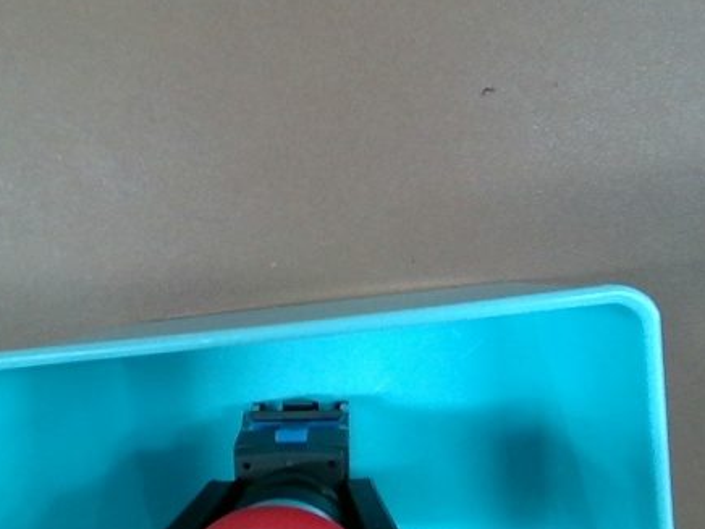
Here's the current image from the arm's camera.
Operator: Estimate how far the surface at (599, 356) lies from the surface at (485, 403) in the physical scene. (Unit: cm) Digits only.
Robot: 5.2
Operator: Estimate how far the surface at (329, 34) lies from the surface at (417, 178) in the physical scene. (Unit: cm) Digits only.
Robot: 4.9
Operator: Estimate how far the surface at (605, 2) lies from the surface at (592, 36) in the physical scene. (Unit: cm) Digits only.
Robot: 1.0
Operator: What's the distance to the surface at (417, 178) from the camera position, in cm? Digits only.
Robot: 18.6
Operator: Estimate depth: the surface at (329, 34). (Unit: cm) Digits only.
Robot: 18.4
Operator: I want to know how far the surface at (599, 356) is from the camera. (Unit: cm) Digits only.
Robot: 14.3
